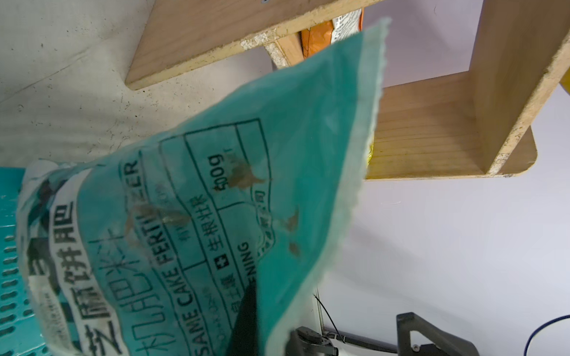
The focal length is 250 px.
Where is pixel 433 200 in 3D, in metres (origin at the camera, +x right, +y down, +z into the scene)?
(0.356, 0.047, 0.631)

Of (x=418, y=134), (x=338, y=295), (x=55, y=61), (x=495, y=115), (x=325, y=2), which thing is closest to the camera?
(x=325, y=2)

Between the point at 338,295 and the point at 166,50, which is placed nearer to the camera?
the point at 166,50

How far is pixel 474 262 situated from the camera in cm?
62.8

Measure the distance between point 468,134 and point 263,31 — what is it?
42.3 centimetres

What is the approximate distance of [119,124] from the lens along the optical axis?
0.291 m

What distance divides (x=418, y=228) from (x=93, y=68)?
2.385ft

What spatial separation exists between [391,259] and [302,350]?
0.726 m

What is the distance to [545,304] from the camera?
59.2 cm

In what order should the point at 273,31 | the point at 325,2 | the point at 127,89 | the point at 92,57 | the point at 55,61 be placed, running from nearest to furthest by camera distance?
the point at 325,2 < the point at 273,31 < the point at 55,61 < the point at 92,57 < the point at 127,89

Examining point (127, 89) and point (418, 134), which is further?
point (418, 134)

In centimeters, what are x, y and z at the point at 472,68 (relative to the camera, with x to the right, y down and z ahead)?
(33.5, -18.5, 45.6)

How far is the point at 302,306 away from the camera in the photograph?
7.9 centimetres

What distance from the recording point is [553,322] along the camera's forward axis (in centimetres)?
59.4

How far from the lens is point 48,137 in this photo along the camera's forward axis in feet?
0.751

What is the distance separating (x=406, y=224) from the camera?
0.673 m

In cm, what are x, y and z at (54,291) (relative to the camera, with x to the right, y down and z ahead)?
(-10.5, 4.8, 10.9)

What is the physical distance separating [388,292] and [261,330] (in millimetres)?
779

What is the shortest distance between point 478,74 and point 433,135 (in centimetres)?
11.3

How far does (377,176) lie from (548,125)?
33.5 cm

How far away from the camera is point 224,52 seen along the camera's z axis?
23.2cm

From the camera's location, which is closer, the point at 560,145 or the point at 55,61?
the point at 55,61

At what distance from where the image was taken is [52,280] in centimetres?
10.8
